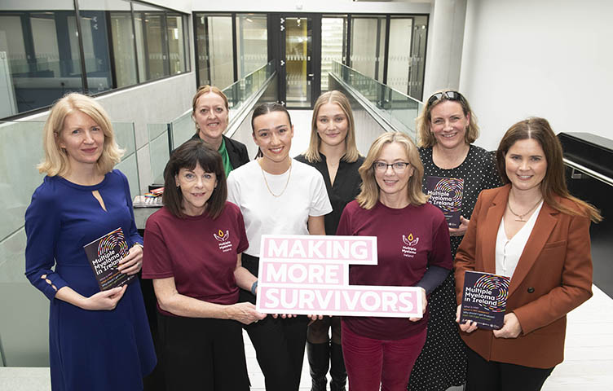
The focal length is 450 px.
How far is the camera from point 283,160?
2277 mm

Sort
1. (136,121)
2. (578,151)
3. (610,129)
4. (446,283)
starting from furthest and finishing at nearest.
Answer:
(136,121) → (610,129) → (578,151) → (446,283)

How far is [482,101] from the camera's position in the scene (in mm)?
9859

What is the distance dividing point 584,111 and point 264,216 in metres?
5.68

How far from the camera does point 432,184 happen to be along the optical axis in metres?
2.41

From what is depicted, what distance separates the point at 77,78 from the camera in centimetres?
704

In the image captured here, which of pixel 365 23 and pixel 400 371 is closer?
pixel 400 371

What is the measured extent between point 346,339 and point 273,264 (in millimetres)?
556

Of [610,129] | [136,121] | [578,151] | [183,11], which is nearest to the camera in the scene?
[578,151]

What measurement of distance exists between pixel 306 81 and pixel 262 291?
14.7m

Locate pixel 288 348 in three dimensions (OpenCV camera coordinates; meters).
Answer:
(-0.09, 0.75, 2.22)

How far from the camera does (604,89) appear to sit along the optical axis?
18.8 ft

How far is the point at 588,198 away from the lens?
4.39 metres

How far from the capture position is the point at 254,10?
1480 cm

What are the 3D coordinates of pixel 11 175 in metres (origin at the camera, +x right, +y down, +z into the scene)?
(-2.26, -0.15, 3.45)

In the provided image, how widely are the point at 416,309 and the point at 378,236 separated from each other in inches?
14.2

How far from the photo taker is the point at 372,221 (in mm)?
2082

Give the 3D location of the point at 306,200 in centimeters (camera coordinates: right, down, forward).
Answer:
(0, 3, 225)

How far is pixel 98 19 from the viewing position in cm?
784

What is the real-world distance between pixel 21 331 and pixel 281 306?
231 cm

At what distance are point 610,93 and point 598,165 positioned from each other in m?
2.17

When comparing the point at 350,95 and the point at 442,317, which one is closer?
the point at 442,317

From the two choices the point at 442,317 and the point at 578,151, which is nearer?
the point at 442,317
